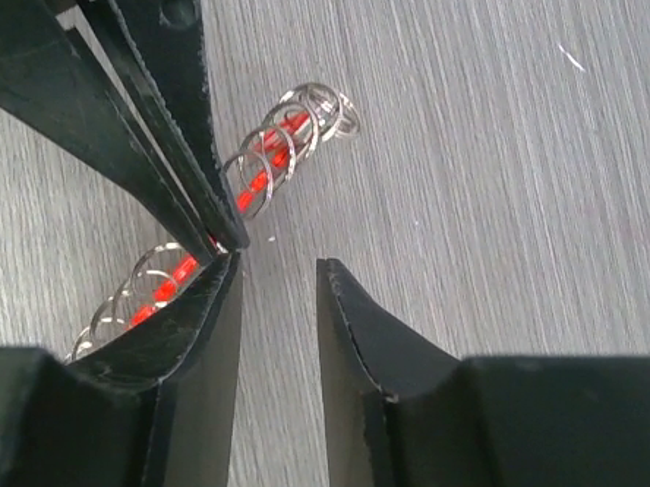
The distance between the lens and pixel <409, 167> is 0.301 metres.
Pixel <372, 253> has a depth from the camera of 0.292 metres.
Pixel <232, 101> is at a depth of 0.270 metres.
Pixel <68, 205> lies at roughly 0.243 metres from the camera.
